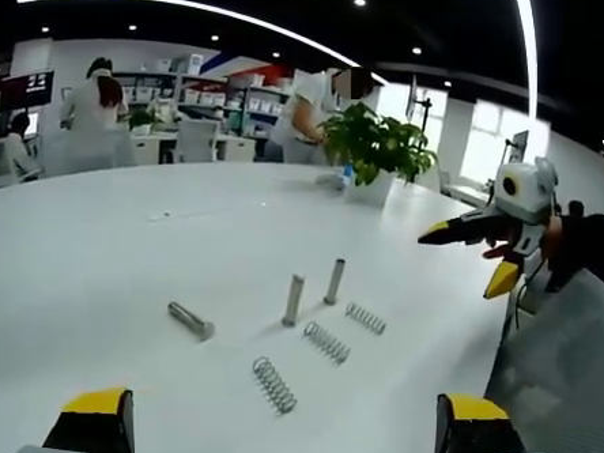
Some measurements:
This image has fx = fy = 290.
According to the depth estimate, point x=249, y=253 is 436mm from the camera.
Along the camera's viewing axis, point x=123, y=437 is 58mm out.
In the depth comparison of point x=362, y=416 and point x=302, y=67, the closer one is point x=362, y=416.
